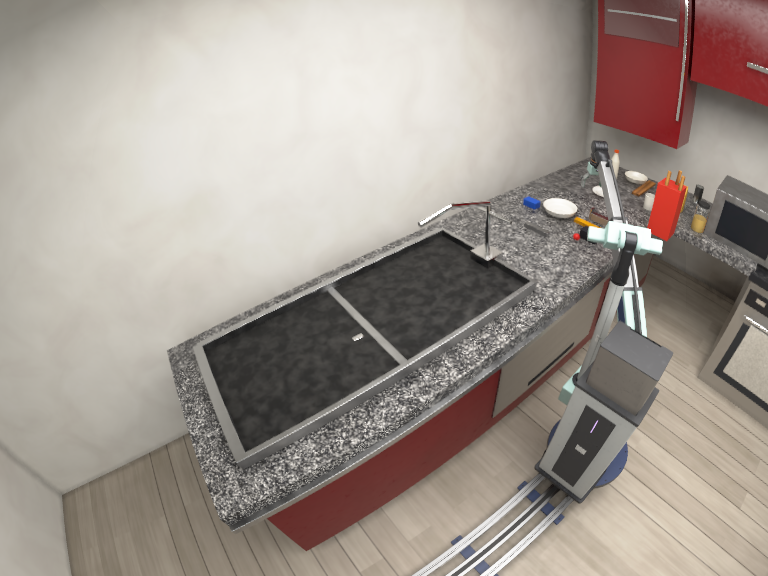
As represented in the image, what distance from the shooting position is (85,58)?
1001 millimetres

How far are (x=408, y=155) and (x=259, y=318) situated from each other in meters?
1.292

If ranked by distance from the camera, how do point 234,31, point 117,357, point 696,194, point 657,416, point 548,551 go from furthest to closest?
point 696,194 > point 657,416 > point 117,357 > point 548,551 > point 234,31

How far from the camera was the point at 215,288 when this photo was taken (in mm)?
1866

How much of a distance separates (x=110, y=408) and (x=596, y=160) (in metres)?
2.891

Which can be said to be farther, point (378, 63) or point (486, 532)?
point (378, 63)

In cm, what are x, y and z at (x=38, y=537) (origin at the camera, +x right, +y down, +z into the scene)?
(-199.7, 144.2, 123.0)

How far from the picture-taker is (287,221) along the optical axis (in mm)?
1935

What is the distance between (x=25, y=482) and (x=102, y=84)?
2.303 m

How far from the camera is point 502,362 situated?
1335mm

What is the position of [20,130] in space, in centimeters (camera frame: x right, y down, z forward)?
(-146.1, -63.3, 95.7)

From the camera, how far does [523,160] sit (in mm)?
2797

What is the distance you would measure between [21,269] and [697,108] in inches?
175.45

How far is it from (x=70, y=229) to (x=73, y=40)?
0.811 metres

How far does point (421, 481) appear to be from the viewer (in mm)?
1833

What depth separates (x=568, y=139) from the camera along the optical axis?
3032 mm

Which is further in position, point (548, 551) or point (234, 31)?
point (548, 551)

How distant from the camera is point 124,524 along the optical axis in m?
1.627

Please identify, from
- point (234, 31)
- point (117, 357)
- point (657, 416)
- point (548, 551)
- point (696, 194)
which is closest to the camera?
point (234, 31)

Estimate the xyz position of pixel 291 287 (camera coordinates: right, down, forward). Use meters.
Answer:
(-0.526, -0.003, 2.146)

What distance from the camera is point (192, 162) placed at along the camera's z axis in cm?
150.5

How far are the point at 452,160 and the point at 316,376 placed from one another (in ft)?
5.627

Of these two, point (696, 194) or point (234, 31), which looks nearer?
point (234, 31)
